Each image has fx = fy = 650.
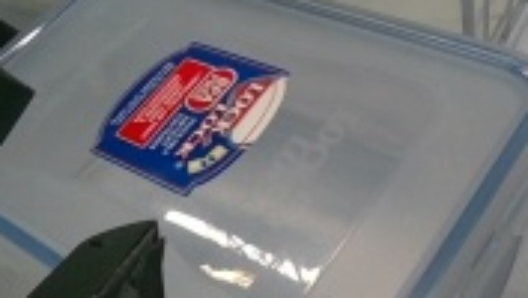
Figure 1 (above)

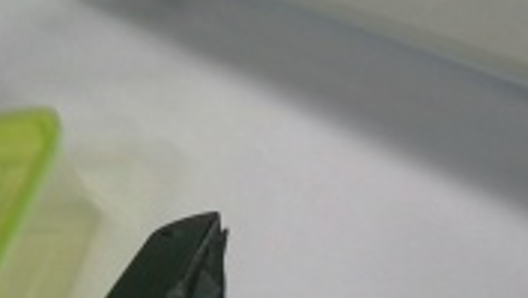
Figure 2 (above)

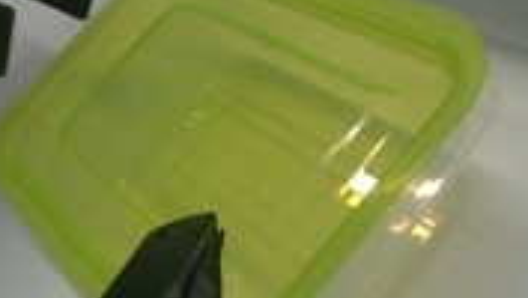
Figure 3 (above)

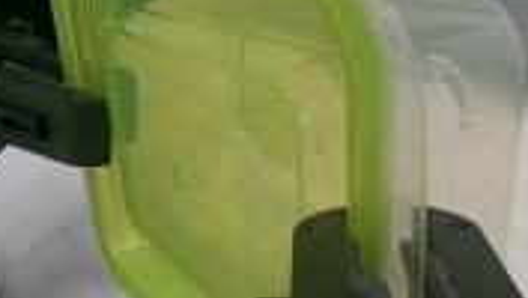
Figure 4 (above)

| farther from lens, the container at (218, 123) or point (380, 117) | the container at (218, 123) |
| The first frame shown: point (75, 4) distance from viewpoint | 11 in |
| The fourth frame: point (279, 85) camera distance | 6 in |
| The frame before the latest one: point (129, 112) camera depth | 11 in |
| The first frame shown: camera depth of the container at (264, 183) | 7 in |
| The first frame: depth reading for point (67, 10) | 10 in |
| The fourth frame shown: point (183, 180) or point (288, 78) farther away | point (183, 180) |
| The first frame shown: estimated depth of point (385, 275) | 6 in |
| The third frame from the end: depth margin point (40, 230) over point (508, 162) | 3 in |
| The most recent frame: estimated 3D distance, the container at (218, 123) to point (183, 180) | 1 in |
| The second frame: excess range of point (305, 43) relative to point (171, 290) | 10 in |
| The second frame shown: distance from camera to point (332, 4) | 12 in |
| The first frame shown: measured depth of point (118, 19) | 10 in |
